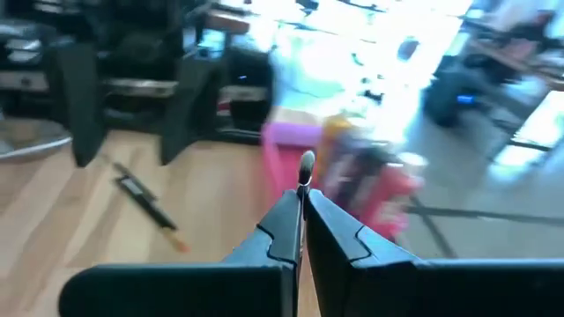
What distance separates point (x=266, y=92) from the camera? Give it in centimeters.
21.7 cm.
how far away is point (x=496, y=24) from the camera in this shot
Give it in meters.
3.004 m.
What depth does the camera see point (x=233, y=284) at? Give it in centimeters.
3.5 cm.
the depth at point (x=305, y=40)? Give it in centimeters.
377.7 cm.
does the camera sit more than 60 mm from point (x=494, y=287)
No.
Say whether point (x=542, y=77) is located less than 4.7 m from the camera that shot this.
Yes.
